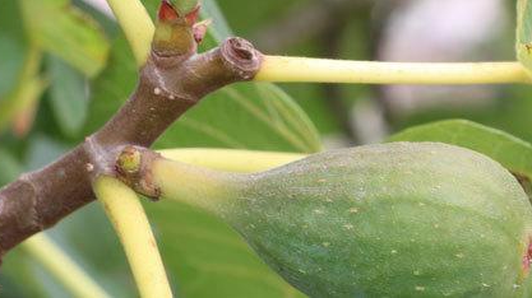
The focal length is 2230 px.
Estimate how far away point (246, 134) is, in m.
0.460
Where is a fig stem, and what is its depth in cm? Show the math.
Position in the image: (385, 71)
Opposite edges: (258, 71), (528, 74)
Size in pixels = sqrt((528 - 258)^2 + (74 - 71)^2) = 270 px
True size: about 4.6 cm
Depth = focal length * true size / size in pixels = 2230 * 4.6 / 270 = 38.0 cm
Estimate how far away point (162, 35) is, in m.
0.381
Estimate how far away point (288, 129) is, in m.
0.443
